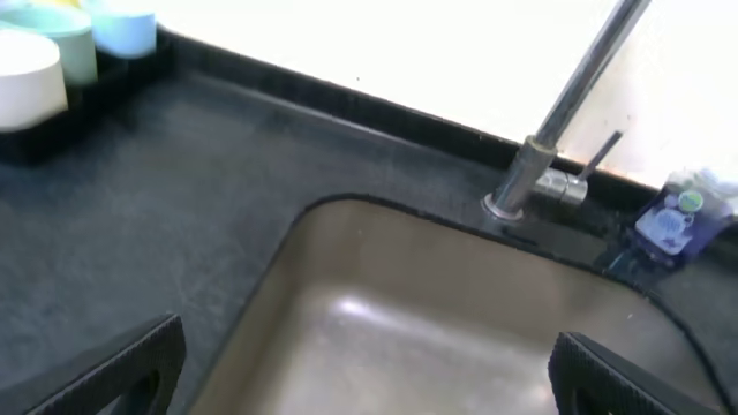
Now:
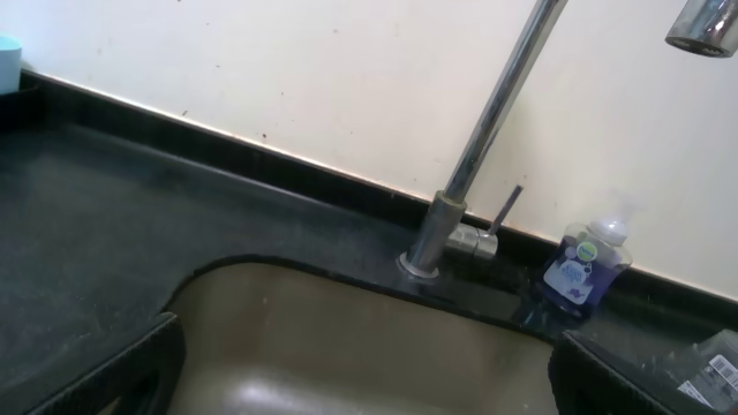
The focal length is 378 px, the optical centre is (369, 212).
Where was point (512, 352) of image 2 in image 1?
[591, 294]
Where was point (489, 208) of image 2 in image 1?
[584, 148]
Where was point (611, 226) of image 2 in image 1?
[724, 176]
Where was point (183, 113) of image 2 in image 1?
[285, 59]
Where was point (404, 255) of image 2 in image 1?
[489, 196]
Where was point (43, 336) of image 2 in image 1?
[206, 253]
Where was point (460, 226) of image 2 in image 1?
[549, 171]
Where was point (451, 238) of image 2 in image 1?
[538, 182]
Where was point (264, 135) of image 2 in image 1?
[358, 78]
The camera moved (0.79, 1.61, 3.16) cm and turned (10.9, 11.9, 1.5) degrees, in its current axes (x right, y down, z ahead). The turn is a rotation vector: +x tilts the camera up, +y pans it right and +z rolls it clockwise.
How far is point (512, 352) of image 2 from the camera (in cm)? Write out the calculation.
In image 1: (591, 294)
Lens distortion: small
Without the rotation = (591, 294) rotated by (-10.9, -11.9, -1.5) degrees = (508, 357)
Disparity in y = 357 - 352 = 5 px, too small to triangulate
Estimated depth ≈ 36.2 cm
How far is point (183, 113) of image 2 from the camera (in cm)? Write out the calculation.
In image 1: (285, 59)
Lens distortion: small
Without the rotation = (285, 59) rotated by (-10.9, -11.9, -1.5) degrees = (202, 133)
Disparity in y = 133 - 113 = 20 px
Pixels from centre = 133 - 212 = -79 px
Depth = (focal length * move down - pixels from centre * move ahead) / disparity = (378 * 1.61 - (-79) * 3.16) / 20 = (608.58 - (-249.64)) / 20 = 858.22 / 20 = 42.9 cm
